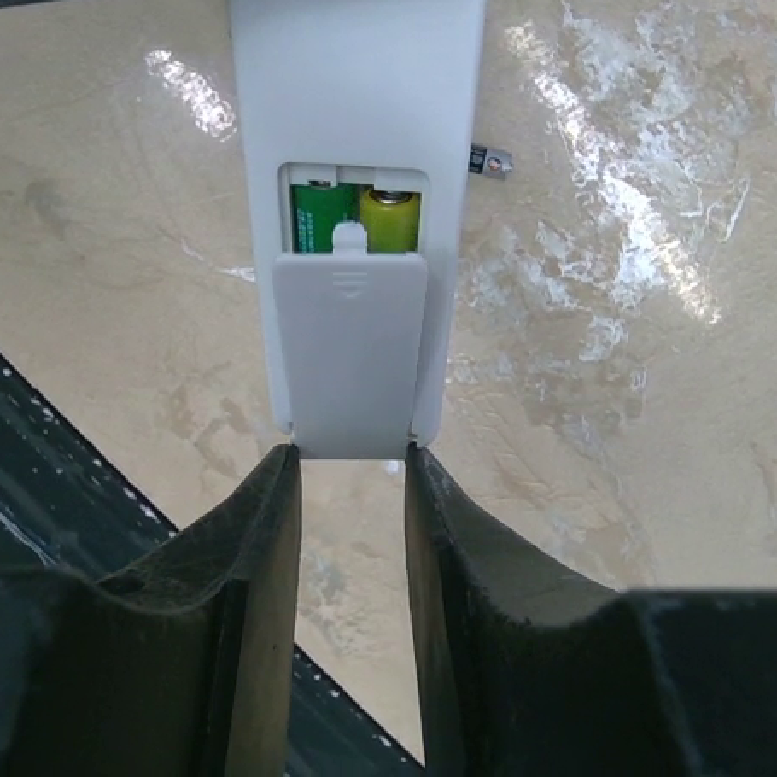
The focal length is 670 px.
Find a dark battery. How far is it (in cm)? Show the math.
Location: (321, 205)
Edge pixels: (294, 217), (356, 217)
Size in the image = 356 - 294 = 62 px
Actual size ≈ 1.0 cm
Distance = focal length × actual size / size in the image = 670 × 1.0 / 62 = 10.8 cm
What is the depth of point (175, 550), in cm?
8.7
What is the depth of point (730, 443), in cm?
28.0
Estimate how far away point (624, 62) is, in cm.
23.2
